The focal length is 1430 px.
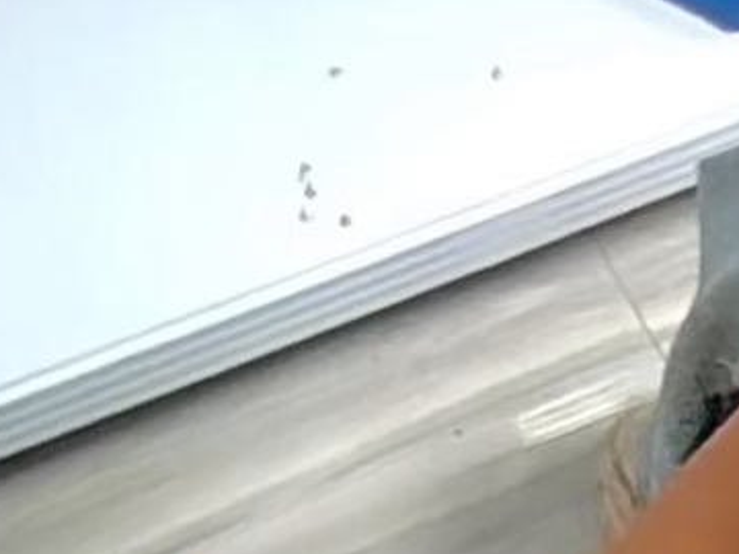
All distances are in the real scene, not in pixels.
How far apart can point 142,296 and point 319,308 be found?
0.40 metres

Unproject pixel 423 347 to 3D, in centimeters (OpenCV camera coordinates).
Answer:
(3.7, 4.8, 97.4)

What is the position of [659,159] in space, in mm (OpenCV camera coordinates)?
(179, -72, 868)

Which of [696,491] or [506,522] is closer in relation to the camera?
[696,491]

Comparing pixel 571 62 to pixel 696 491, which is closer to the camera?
pixel 696 491

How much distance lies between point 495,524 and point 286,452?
147 mm

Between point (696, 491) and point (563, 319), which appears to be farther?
point (563, 319)

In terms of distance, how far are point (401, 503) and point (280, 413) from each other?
0.11 m

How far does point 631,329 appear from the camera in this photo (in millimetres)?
966

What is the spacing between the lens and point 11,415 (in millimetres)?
858

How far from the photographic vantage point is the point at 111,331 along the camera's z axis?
49.65 inches

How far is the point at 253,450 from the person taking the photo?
0.95 m

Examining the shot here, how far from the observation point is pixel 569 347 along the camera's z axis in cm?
96.5

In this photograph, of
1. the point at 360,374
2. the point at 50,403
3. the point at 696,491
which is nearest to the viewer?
the point at 696,491

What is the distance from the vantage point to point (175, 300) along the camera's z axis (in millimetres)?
1255

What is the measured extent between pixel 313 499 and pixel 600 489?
0.610 ft

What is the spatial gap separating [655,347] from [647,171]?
0.466 feet

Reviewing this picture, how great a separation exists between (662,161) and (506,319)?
0.568 feet

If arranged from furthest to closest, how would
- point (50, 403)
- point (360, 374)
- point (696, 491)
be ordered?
1. point (360, 374)
2. point (50, 403)
3. point (696, 491)

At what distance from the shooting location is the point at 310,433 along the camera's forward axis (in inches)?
37.46

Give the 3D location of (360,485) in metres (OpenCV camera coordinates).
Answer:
(-0.005, 0.133, 0.926)

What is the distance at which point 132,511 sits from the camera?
0.94 metres

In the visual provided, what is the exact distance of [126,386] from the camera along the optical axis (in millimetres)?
875
